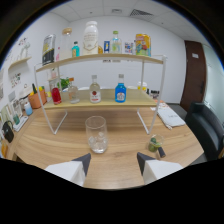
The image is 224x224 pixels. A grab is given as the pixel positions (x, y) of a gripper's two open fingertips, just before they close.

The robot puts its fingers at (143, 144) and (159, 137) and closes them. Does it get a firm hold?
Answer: Yes

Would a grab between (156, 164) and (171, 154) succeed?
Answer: No

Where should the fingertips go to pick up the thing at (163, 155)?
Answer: [[151, 152], [164, 143]]

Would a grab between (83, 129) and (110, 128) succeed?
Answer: Yes

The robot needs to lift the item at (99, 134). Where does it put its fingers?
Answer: [[83, 131], [109, 127]]

